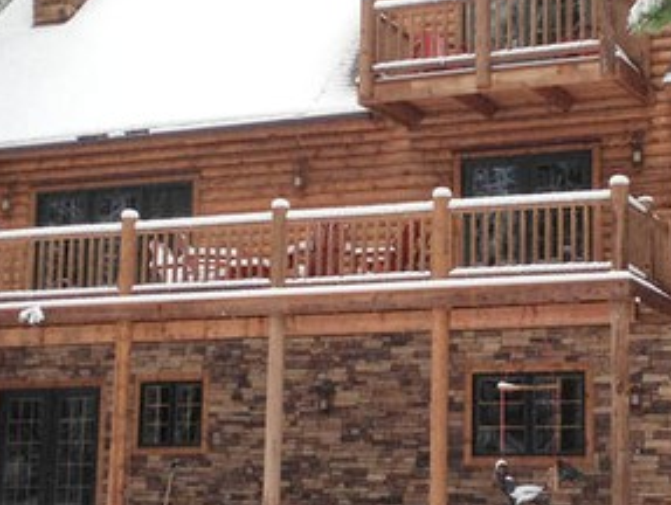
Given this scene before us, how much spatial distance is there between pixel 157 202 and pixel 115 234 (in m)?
2.57

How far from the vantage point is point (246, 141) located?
2179 centimetres

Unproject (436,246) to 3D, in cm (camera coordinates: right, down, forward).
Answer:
(111, -7, 1768)

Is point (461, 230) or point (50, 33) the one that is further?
point (50, 33)

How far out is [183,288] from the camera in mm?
19133

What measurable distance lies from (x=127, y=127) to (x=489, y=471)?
676cm

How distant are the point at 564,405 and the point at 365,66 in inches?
185

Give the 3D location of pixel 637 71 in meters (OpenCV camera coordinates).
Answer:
(3.57, -2.14, 18.84)

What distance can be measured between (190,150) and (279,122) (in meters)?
2.01

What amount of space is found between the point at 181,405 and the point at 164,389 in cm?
36

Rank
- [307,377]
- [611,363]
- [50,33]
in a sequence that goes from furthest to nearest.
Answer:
[50,33]
[307,377]
[611,363]

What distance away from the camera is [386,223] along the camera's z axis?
60.5 ft

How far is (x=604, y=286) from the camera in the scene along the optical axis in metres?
16.8

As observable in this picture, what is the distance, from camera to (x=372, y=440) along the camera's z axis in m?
19.9

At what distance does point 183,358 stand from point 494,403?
4355mm

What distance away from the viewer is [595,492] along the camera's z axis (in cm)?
1862

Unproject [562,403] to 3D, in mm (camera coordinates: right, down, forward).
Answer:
(2686, 1784, 19011)

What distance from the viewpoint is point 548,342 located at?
19189 millimetres

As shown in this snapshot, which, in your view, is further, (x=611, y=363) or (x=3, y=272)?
(x=3, y=272)

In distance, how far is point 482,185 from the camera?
2032 cm

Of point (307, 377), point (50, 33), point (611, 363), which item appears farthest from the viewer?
point (50, 33)

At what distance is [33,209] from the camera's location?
23285mm
